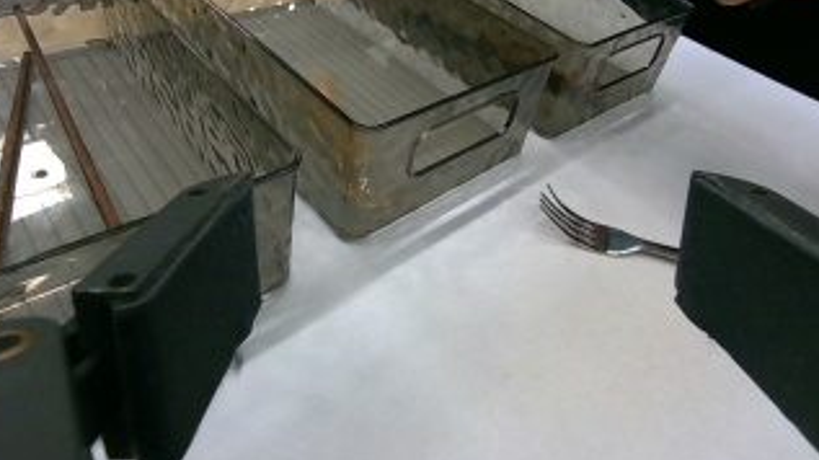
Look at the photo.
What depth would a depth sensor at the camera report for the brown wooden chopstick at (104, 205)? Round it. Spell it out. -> Twenty-seven centimetres.
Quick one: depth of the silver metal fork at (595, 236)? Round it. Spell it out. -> Thirty-three centimetres.
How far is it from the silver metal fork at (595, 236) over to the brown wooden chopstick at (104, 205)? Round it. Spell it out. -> Twenty-six centimetres.
